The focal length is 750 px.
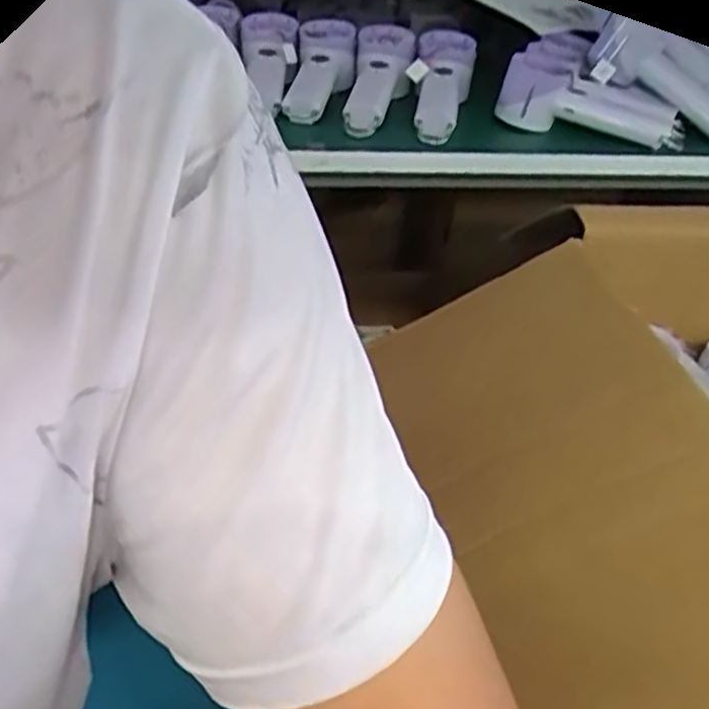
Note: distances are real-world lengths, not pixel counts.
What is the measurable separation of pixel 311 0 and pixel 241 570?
92.9 cm

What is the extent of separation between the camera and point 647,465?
19.87 inches

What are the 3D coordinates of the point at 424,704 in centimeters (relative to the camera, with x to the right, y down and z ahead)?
(2.3, 11.7, 25.0)

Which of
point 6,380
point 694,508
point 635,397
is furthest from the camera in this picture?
point 635,397

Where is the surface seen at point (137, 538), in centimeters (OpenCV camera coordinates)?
(-6.8, 5.8, 23.4)

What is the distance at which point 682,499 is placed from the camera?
43.2 centimetres

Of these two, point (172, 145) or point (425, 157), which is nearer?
point (172, 145)

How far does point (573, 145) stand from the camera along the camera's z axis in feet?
2.478

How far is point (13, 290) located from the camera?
0.609 feet

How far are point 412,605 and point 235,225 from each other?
133 millimetres

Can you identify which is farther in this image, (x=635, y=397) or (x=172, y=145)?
(x=635, y=397)

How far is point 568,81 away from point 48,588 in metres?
0.719

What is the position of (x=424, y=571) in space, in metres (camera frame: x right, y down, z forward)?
(0.024, 0.073, 0.250)

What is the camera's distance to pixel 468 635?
0.892 feet

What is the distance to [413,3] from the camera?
989 millimetres

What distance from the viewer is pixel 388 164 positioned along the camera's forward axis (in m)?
0.778

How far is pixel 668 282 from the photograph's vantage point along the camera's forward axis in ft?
2.430

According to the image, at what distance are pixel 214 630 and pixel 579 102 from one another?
66.6cm

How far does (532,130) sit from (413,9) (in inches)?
11.49

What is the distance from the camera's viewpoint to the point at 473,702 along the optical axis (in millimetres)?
257

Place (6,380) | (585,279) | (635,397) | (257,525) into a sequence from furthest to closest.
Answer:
(585,279)
(635,397)
(257,525)
(6,380)

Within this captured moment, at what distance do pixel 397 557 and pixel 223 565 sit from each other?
0.057 metres

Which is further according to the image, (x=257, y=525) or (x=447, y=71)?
(x=447, y=71)
